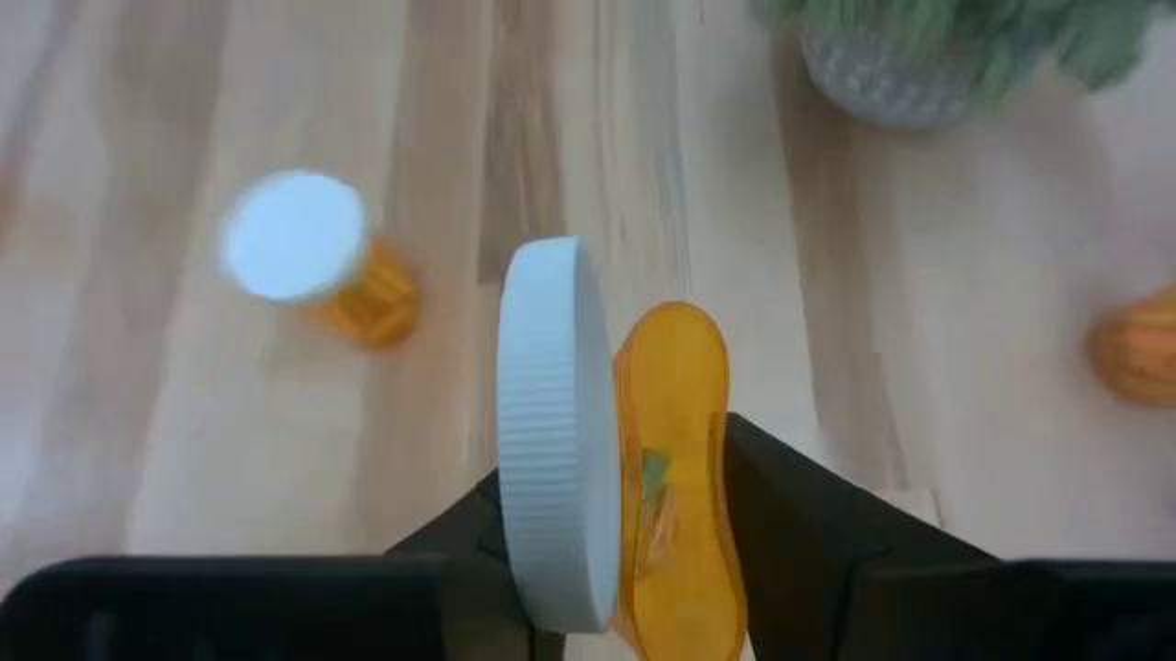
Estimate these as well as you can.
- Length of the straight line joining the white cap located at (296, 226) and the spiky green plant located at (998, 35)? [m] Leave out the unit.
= 0.217
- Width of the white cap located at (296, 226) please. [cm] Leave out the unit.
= 4.6
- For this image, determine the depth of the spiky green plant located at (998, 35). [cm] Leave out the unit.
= 17.1
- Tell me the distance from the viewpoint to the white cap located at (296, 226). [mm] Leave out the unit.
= 184
